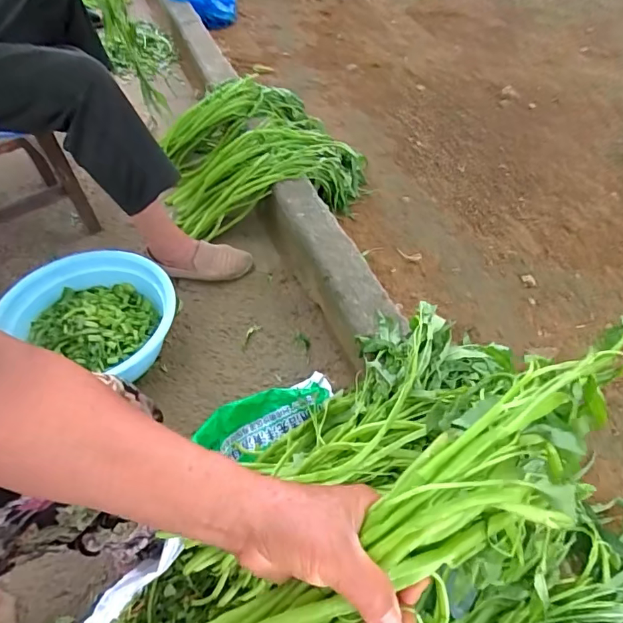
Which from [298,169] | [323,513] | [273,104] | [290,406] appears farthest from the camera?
[273,104]

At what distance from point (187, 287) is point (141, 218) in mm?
230

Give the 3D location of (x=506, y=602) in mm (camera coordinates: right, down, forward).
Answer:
(206, 307, 498)

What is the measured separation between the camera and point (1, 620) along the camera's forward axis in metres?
0.591

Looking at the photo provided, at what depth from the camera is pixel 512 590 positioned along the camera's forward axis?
0.501 meters

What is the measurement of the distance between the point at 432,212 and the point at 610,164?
1.859 ft

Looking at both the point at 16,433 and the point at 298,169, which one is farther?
the point at 298,169

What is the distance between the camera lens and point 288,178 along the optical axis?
1045mm

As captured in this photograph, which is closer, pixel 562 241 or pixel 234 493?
pixel 234 493

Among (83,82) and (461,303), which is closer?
(83,82)

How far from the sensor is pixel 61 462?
0.936 feet

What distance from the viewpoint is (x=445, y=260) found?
1051 millimetres

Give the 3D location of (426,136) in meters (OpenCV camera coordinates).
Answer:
(0.334, -0.511, 1.378)

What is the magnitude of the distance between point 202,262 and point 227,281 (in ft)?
0.222

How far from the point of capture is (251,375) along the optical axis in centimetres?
87.3

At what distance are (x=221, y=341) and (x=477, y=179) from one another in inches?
31.83

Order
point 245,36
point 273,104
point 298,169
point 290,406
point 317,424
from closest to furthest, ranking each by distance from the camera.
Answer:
1. point 317,424
2. point 290,406
3. point 298,169
4. point 273,104
5. point 245,36

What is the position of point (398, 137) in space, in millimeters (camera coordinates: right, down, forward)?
(250, -502, 1361)

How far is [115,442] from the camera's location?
11.32 inches

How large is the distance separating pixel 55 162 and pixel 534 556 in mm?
1054

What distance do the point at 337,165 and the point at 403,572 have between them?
0.988 meters

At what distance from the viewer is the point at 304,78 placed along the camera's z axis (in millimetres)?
1546

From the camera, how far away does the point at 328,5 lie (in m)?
2.040
